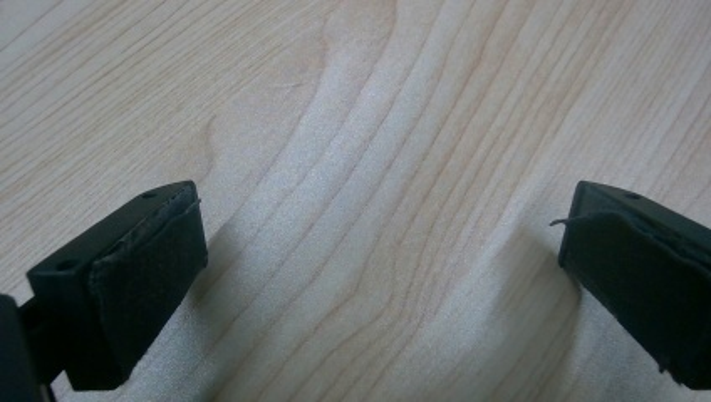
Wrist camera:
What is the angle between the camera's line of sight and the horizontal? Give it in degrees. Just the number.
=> 67
